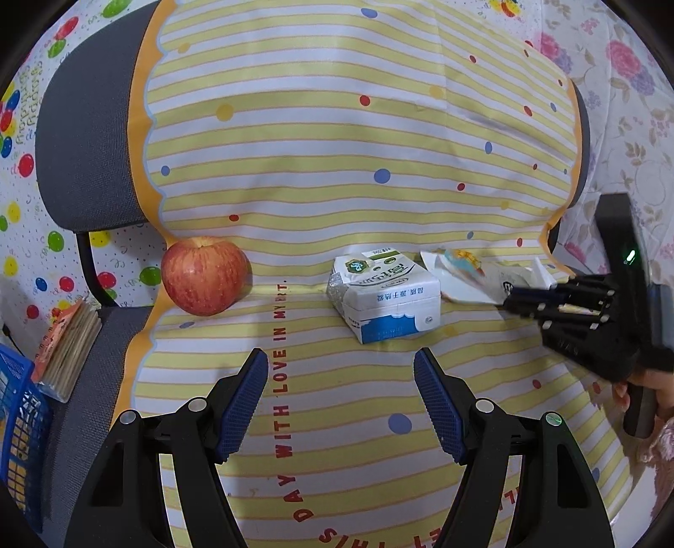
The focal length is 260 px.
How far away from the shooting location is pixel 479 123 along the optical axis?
0.659 feet

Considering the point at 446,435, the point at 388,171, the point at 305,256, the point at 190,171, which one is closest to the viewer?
the point at 446,435

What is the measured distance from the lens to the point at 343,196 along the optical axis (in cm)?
22.0

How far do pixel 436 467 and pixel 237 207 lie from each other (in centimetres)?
24.4

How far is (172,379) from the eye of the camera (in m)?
0.158

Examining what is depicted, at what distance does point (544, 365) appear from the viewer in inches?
6.80

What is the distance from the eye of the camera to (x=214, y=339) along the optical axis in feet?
0.624

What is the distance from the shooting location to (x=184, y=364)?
169 millimetres

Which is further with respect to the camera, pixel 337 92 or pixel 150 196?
pixel 150 196

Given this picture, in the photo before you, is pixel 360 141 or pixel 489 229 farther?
pixel 489 229

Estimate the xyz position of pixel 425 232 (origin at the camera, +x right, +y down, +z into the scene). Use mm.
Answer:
(95, -61, 273)

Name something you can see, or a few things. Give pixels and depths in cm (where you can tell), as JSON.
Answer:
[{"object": "striped cloth", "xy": [337, 169], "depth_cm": 20.2}, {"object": "blue basket", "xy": [17, 413]}, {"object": "wrapper", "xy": [468, 274], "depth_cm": 26.1}, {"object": "red apple", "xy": [204, 276], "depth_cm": 18.9}]

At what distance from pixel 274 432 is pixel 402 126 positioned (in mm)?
249

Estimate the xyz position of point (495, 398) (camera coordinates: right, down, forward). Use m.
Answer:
(0.109, 0.078, 0.147)

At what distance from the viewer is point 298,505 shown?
0.328 ft

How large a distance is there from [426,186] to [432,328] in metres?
0.136

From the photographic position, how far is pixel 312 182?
205mm

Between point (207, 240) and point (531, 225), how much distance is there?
433 mm
